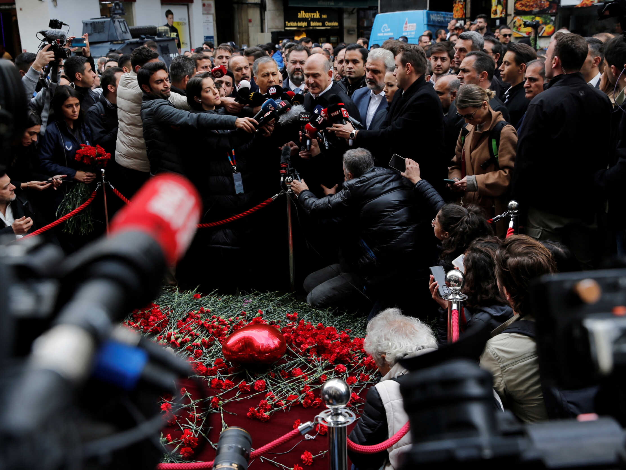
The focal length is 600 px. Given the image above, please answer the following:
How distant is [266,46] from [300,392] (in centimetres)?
1082

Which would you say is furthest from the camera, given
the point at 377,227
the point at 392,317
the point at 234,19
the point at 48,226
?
the point at 234,19

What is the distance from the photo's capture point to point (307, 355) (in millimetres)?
3711

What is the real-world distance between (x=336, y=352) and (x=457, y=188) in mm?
1581

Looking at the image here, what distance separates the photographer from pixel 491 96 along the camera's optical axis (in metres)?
4.64

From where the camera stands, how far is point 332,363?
359 centimetres

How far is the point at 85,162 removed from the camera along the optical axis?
5.60 metres

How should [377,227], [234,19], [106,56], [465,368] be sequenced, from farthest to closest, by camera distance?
[234,19] → [106,56] → [377,227] → [465,368]

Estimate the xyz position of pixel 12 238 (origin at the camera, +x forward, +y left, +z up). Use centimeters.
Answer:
(123, 61, -1)

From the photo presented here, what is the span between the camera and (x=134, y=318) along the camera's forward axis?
14.1ft

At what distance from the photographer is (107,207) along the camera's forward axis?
230 inches

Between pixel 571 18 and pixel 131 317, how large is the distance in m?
11.0

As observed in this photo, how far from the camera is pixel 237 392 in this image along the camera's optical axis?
11.2ft

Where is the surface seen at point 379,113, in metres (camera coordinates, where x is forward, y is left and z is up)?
(5.45, -0.60, 1.09)

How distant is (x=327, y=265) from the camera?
518cm

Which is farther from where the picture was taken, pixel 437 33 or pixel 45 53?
pixel 437 33

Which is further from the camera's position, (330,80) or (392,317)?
(330,80)

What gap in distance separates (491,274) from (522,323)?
27.7 inches

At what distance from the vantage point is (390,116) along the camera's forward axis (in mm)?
4958

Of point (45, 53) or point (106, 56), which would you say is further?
point (106, 56)

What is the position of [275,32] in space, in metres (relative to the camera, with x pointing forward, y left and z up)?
(19.87, 1.24, 6.65)

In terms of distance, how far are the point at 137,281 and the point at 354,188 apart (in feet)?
12.0

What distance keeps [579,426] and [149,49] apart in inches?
229
